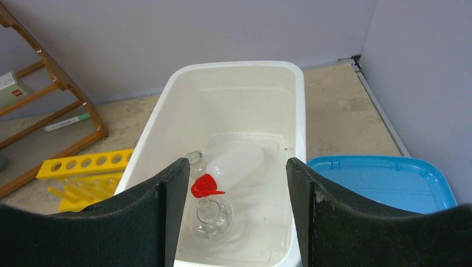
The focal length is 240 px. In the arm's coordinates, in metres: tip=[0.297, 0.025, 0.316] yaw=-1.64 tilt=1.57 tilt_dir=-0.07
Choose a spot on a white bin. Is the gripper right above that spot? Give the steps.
White bin: pixel (228, 102)
Spot straight below the gripper: (273, 263)
Gap right in the image ~ -0.059 m
Gap up in the image ~ 0.271 m
Image right, in the arm's axes = (cos(yaw), sin(yaw)) = (cos(-1.64), sin(-1.64)) = (-0.069, -0.998)
Image up, in the arm's axes = (-sin(yaw), cos(yaw)) = (0.998, -0.069)
Move = gap right * image right + gap up * image up = -0.059 * (-0.069, -0.998) + 0.271 * (0.998, -0.069) = (0.275, 0.040) m
New position = tip + move = (0.297, 0.025) + (0.275, 0.040) = (0.572, 0.065) m
Distance to move = sqrt(0.275**2 + 0.040**2) = 0.278 m
Lined up (within 0.02 m)? 0.278 >= 0.02, so no
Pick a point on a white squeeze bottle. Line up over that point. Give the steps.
White squeeze bottle: pixel (235, 164)
Spot straight below the gripper: (273, 263)
Gap right in the image ~ -0.050 m
Gap up in the image ~ 0.147 m
Image right, in the arm's axes = (cos(yaw), sin(yaw)) = (cos(-1.64), sin(-1.64)) = (-0.069, -0.998)
Image up, in the arm's axes = (-sin(yaw), cos(yaw)) = (0.998, -0.069)
Move = gap right * image right + gap up * image up = -0.050 * (-0.069, -0.998) + 0.147 * (0.998, -0.069) = (0.150, 0.040) m
New position = tip + move = (0.297, 0.025) + (0.150, 0.040) = (0.447, 0.065) m
Distance to move = sqrt(0.150**2 + 0.040**2) = 0.155 m
Lined up before moving (within 0.02 m)? 0.155 >= 0.02, so no
